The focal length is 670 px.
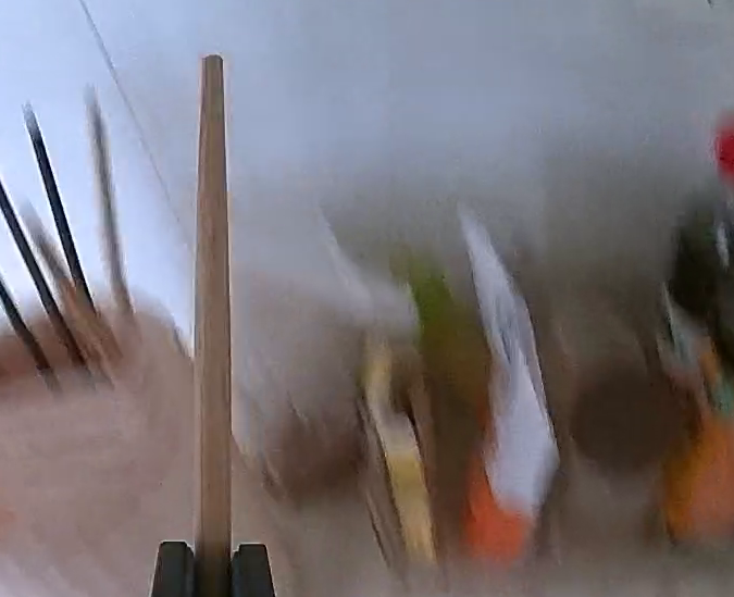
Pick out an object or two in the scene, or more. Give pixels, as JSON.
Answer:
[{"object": "wooden chopstick", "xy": [212, 303]}]

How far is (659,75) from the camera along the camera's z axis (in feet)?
1.016

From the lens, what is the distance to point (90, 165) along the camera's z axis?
36.4 cm

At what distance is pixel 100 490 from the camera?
201 millimetres

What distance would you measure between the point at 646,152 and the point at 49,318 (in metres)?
0.318

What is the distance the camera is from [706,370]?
12.01 inches

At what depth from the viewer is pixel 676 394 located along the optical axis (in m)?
0.324

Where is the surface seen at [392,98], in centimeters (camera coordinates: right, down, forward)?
(1.7, -10.6, 34.7)

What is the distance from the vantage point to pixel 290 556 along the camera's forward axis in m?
0.376

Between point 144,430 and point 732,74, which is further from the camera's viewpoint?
point 732,74

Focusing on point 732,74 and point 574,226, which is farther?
point 574,226

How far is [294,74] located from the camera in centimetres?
33.8

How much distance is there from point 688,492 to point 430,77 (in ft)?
0.847

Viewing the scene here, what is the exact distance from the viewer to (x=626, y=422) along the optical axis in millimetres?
319

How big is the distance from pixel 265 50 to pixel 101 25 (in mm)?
88

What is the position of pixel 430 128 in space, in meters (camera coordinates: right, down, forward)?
(0.037, -0.092, 0.358)

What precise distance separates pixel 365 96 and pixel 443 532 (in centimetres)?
24.7

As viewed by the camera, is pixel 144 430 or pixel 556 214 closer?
pixel 144 430
